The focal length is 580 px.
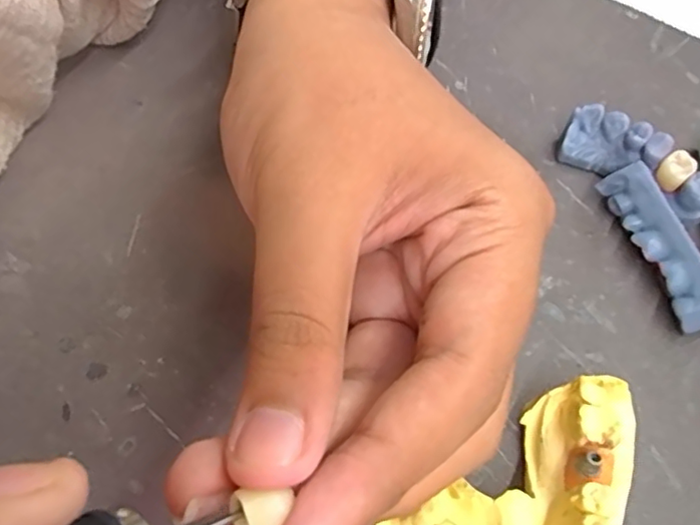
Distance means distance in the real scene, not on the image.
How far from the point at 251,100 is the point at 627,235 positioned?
126 mm

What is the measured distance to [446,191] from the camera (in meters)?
0.11

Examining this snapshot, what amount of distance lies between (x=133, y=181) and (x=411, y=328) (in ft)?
0.35

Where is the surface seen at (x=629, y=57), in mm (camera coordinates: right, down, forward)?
(108, -79, 228)

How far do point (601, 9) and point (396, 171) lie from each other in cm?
17.2

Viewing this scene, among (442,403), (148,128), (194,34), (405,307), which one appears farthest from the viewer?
(194,34)

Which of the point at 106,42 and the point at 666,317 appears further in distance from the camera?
the point at 106,42

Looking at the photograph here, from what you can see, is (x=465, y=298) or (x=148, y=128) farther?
(x=148, y=128)

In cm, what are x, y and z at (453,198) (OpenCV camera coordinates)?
(2.0, -1.2, 11.3)

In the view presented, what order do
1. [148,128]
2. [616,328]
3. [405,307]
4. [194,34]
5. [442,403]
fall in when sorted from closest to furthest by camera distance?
[442,403] < [405,307] < [616,328] < [148,128] < [194,34]

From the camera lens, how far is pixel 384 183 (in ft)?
0.37

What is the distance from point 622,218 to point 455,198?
0.313ft

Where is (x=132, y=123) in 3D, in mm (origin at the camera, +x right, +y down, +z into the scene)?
(-74, -47, 196)

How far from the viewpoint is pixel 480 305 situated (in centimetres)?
10.1

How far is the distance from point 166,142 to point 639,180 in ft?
0.49

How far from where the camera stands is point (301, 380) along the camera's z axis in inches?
3.68

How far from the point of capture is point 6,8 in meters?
0.14

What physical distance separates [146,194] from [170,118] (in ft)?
0.11

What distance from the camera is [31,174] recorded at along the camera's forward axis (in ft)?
0.59

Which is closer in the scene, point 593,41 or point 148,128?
point 148,128

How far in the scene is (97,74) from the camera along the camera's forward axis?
0.20 metres

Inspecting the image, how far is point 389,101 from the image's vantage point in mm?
116

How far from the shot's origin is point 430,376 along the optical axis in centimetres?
9.5
